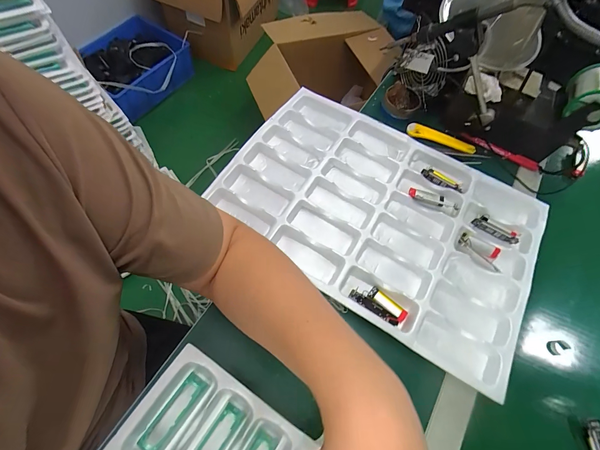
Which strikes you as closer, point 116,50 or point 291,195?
point 291,195

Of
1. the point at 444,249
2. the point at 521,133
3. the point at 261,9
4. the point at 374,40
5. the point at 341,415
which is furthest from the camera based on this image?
the point at 261,9

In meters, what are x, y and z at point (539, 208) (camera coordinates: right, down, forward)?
(0.380, -0.026, 0.472)

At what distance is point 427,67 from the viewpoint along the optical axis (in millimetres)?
493

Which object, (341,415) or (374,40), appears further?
(374,40)

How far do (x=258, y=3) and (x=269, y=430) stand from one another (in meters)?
2.392

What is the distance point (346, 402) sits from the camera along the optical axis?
0.163 metres

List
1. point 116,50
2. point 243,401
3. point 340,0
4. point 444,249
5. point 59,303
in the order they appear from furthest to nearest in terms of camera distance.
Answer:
point 340,0
point 116,50
point 444,249
point 243,401
point 59,303

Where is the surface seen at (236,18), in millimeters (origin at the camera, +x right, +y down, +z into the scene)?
(-344, -1116, 1610)

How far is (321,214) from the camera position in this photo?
1.464ft

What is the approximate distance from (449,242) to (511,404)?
0.941 ft

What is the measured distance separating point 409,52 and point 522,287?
38.7cm

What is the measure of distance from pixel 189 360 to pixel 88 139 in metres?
0.251

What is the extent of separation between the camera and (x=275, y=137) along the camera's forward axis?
1.658ft

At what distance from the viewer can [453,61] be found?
1.583 feet

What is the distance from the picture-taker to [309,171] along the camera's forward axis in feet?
1.526

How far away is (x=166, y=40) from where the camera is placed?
5.424 ft

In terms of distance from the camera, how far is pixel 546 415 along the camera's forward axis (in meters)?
0.447

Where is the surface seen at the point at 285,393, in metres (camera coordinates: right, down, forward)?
(-0.021, 0.244, 0.432)

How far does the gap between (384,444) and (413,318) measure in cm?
25.6

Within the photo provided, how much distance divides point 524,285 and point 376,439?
37.6 cm

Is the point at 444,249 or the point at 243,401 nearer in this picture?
the point at 243,401

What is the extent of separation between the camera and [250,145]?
47.6 cm
